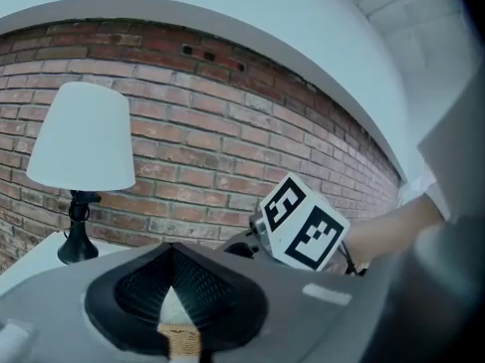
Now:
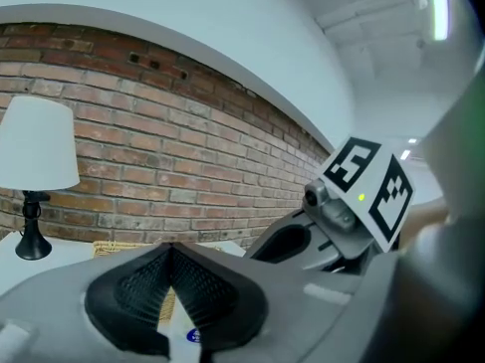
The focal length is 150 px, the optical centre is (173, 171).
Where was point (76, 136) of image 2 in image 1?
[130, 132]
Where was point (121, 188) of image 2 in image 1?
[176, 191]
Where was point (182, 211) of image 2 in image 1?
[241, 219]
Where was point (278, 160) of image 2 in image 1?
[340, 163]
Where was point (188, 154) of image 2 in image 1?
[250, 155]
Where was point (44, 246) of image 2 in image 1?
[89, 250]
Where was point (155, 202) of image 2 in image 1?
[213, 208]
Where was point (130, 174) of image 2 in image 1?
[187, 176]
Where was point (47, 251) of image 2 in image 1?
[92, 255]
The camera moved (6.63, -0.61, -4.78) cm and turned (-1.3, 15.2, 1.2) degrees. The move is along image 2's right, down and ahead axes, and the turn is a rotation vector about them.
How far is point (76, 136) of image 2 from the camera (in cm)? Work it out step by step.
Match in image 1: (130, 132)
Lens distortion: too large to triangulate
Depth ≈ 42.2 cm
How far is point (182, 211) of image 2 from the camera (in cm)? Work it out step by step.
Match in image 1: (241, 219)
Lens distortion: too large to triangulate
Depth ≈ 58.9 cm
